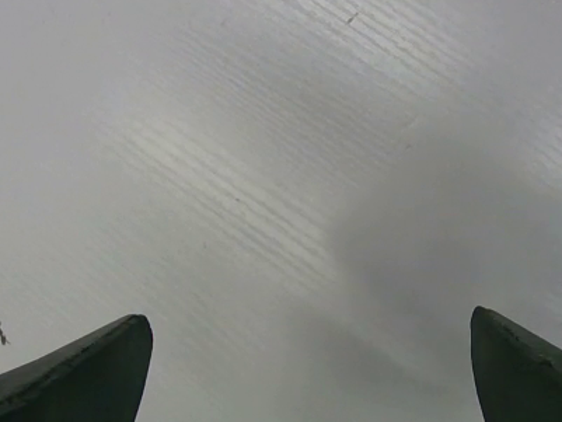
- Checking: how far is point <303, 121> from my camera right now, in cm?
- Depth: 21 centimetres.
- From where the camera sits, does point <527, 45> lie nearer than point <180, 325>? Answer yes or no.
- yes
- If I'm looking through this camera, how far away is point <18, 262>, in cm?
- It's roughly 27 centimetres from the lens.
